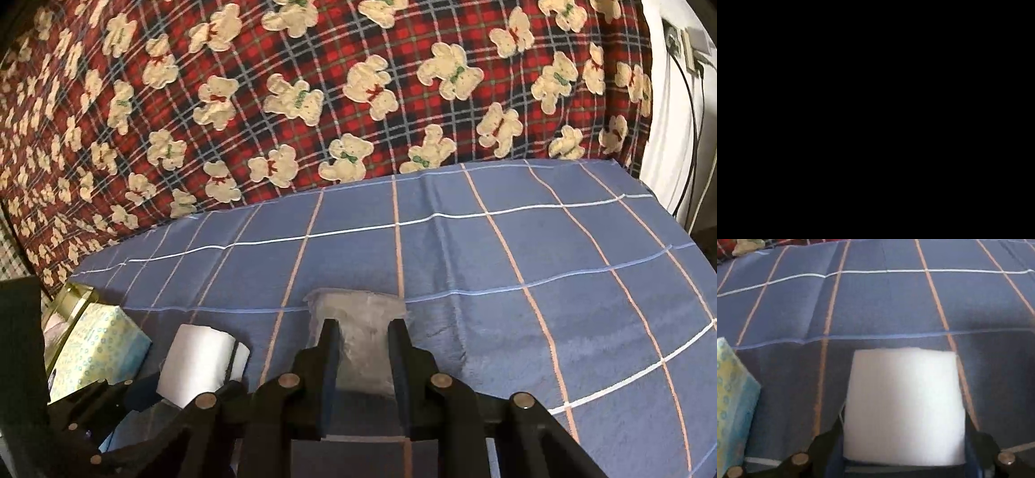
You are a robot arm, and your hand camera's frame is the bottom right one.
[request] The white toilet paper roll at pixel (x=905, y=406) is how far from the camera?
[reply] 10.1 centimeters
[request] Looking at the white toilet paper roll at pixel (x=905, y=406), how wide is it?
[reply] 5.4 centimeters
[request] Compute the depth of the blue checked cloth at pixel (x=910, y=294) in camera coordinates.
[reply] 20.0 centimeters
